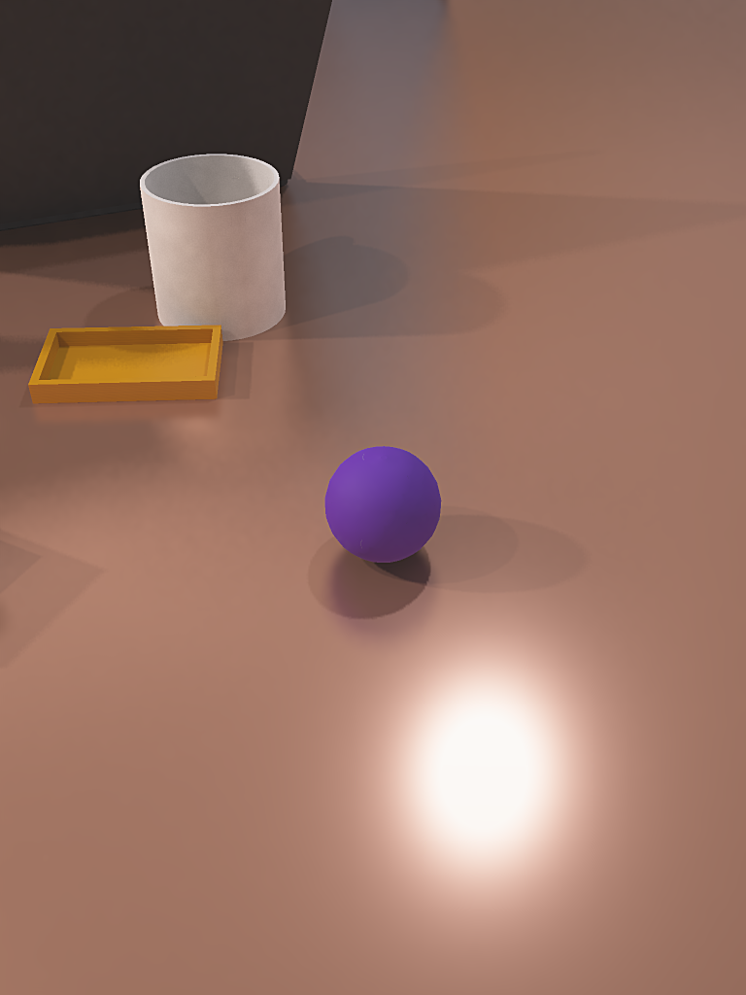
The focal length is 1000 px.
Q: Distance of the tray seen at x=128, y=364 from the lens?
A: about 63.4 cm
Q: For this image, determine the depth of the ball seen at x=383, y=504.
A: about 45.9 cm
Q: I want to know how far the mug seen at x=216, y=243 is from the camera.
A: about 62.1 cm
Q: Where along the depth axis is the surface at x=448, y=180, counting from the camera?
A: about 88.7 cm
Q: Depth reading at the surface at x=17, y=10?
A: about 61.1 cm
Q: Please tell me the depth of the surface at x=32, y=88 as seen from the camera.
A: about 67.3 cm
